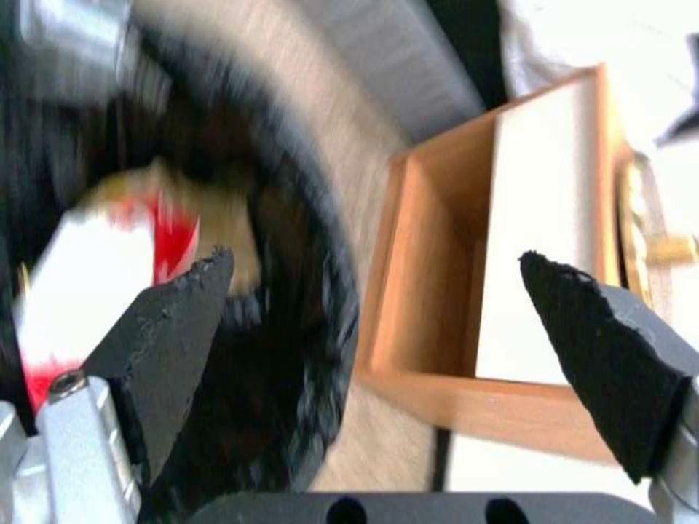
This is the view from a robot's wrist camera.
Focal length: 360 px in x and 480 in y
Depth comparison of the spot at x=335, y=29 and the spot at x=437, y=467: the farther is the spot at x=437, y=467.
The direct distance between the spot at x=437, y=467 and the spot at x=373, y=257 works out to 0.395 meters.
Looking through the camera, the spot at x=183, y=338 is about 0.086 meters away.
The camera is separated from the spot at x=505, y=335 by 0.494 meters.
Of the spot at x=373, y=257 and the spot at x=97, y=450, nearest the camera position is the spot at x=97, y=450.
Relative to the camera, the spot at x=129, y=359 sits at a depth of 0.070 meters.
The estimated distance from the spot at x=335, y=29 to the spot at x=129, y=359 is 0.672 meters.
